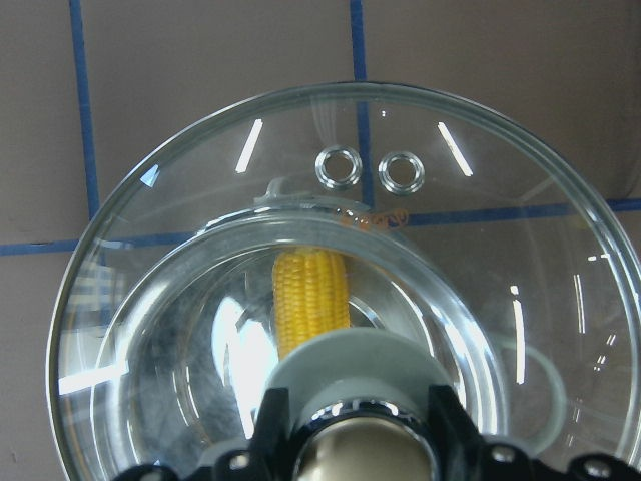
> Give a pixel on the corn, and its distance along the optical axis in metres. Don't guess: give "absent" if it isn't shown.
(311, 291), 0.292 m
